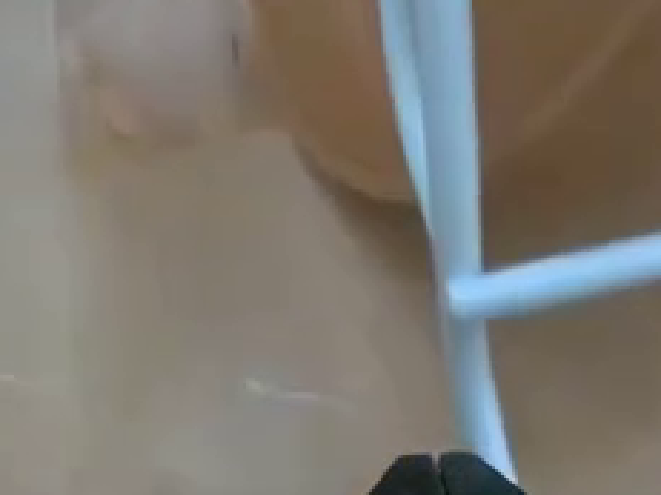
Q: What is the depth value of the surface at <173, 433>?
[A] 28.8cm
[B] 13.2cm
A: [B]
Q: Give me the range from the camera to the surface at <12, 72>.
[A] 21.9cm
[B] 38.6cm
[C] 120.0cm
[D] 68.1cm
A: [A]
Q: How much greater is the camera distance to the surface at <350, 195> than to the surface at <327, 327>?
A: 2.4cm.
